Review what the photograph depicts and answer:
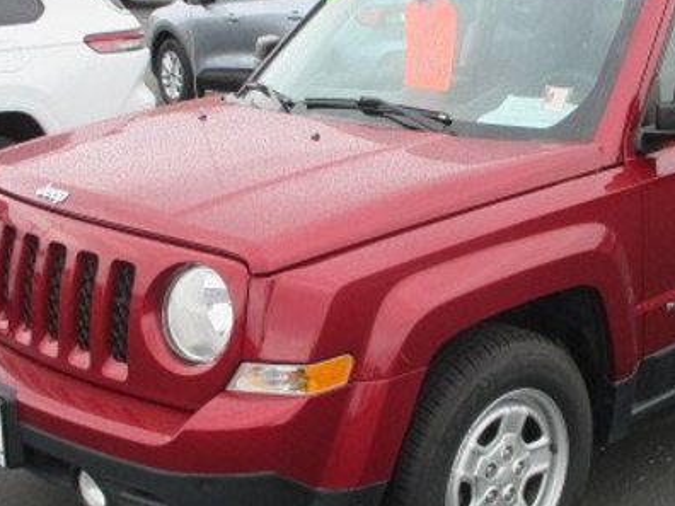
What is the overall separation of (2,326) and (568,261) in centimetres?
149

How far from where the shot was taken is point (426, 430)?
288 centimetres

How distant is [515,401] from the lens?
3.14 metres

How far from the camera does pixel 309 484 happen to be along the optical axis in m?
2.75

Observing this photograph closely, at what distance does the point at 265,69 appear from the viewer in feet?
14.4

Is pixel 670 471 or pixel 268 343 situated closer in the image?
pixel 268 343

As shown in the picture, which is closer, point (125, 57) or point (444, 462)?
point (444, 462)

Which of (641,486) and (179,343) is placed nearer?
(179,343)

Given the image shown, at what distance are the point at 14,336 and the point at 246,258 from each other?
32.0 inches

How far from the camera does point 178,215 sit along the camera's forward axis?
2888mm

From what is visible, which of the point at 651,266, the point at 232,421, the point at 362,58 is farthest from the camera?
the point at 362,58

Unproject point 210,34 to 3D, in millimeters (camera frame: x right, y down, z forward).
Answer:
(-1164, -2009, 11079)

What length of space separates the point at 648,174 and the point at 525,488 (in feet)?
3.10

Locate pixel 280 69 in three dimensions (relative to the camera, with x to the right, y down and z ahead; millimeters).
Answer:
(-204, -663, 4318)

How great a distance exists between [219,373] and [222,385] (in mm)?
28

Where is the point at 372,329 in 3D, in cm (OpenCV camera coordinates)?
(8, 17, 273)

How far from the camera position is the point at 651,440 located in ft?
14.0

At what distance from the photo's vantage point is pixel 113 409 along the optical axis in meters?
2.86

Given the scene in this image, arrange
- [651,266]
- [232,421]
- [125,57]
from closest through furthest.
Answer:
[232,421], [651,266], [125,57]

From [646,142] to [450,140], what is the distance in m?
0.56

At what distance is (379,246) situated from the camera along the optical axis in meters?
2.80

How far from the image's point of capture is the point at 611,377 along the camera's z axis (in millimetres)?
3400

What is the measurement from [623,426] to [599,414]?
0.27ft
